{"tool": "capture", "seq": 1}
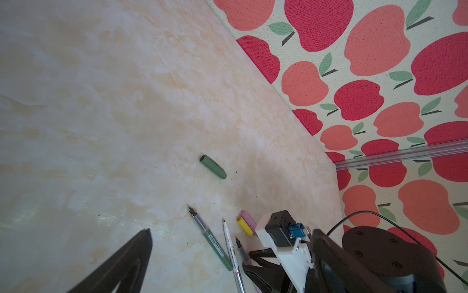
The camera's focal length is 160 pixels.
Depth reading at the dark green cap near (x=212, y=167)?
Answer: around 28.6 centimetres
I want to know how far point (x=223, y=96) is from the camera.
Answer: around 36.9 centimetres
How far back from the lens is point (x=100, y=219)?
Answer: around 17.7 centimetres
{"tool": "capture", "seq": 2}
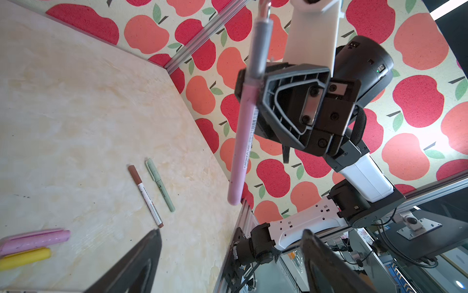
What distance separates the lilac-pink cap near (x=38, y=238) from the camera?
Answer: around 20.0 centimetres
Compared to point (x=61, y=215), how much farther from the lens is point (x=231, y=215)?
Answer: around 41.1 centimetres
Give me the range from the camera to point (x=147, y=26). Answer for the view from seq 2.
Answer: around 58.7 centimetres
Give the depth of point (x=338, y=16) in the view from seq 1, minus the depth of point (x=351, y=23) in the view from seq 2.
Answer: -21.0 centimetres
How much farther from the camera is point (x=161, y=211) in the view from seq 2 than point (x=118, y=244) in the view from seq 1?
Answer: 19.6 centimetres
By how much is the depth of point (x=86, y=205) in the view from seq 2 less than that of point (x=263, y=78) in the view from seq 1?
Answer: 26.4 centimetres
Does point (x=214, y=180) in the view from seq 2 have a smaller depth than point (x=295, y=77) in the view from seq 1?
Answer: nope
